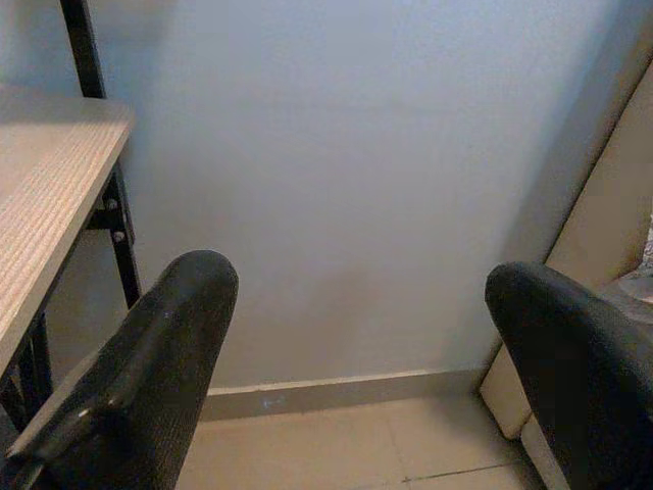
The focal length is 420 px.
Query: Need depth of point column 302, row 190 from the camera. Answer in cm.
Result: 61.7 centimetres
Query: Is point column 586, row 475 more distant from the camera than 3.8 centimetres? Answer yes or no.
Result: yes
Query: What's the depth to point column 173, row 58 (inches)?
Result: 18.6 inches
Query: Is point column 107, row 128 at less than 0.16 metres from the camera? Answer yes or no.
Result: no
